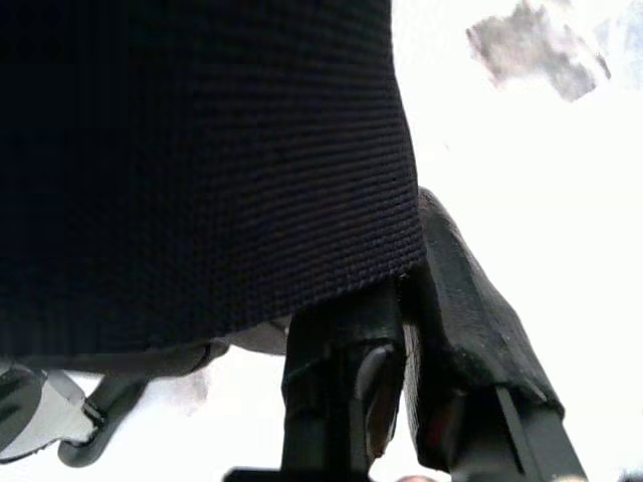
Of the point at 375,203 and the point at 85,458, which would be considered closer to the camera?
the point at 375,203

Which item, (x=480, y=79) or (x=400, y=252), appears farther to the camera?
(x=480, y=79)

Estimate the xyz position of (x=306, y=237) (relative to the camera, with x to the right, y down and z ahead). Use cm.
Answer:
(-0.2, 0.0, 5.7)

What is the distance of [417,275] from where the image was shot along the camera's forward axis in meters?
0.062

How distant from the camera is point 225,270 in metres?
0.056

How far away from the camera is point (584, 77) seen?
92.6 centimetres

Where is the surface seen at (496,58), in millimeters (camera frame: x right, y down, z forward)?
(414, -424, 942)

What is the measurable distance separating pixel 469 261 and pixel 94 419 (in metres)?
0.725

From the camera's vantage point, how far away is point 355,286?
0.193 feet

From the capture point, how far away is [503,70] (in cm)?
92.7

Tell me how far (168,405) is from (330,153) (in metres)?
0.730

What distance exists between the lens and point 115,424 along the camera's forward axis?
25.69 inches

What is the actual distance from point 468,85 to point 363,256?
97.1cm

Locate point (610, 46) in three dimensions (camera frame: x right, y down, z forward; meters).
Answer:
(0.700, -0.466, 0.969)

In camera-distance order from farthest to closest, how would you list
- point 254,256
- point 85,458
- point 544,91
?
point 544,91 > point 85,458 > point 254,256

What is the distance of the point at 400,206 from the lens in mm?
61

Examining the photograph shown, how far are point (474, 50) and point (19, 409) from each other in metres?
1.067

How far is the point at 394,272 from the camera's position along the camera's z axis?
0.202ft

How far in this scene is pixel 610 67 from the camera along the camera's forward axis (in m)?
0.941

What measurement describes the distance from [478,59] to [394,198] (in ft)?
3.394

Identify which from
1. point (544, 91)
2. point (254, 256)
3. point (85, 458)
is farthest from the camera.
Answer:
point (544, 91)

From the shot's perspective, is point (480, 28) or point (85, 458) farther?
point (480, 28)
